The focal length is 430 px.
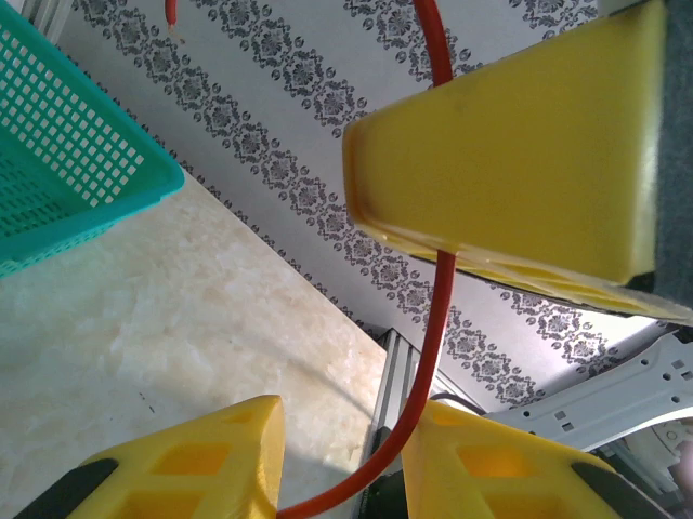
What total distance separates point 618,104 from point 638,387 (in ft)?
1.302

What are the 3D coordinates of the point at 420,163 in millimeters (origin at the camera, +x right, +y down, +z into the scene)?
(11, -13, 57)

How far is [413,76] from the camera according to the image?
0.565 m

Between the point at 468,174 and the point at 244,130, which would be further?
the point at 244,130

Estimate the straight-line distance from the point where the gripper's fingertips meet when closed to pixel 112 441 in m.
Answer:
0.301

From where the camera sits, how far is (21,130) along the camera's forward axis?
0.424 metres

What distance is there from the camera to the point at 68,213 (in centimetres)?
42.3

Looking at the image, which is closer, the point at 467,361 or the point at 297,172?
the point at 297,172

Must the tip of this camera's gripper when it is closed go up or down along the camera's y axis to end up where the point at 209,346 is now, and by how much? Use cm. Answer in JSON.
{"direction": "down", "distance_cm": 5.2}

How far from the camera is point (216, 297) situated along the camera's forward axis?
0.493m

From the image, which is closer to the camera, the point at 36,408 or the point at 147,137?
the point at 36,408

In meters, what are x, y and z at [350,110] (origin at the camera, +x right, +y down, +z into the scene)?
(0.016, -0.216, 0.603)

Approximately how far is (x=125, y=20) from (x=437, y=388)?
2.440 ft

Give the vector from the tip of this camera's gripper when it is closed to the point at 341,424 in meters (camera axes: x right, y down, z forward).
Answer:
(0.002, 0.154, 0.402)

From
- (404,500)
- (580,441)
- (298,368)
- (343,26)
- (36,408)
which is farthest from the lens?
(343,26)

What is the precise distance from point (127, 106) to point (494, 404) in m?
0.793

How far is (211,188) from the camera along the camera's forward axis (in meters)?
0.701

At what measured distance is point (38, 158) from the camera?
428 millimetres

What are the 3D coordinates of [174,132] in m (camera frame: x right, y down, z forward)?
(-0.262, -0.209, 0.676)

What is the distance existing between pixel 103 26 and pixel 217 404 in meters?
0.595

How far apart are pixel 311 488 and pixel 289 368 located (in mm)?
134

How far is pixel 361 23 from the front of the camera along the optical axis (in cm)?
55.4

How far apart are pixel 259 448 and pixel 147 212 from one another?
49.9 centimetres

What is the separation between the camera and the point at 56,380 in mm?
321

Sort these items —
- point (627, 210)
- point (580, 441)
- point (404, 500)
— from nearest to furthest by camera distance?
point (627, 210) → point (580, 441) → point (404, 500)

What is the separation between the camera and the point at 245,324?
49.7 centimetres

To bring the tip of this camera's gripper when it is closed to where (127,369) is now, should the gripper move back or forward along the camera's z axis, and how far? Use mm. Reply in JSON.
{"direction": "forward", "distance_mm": 270}
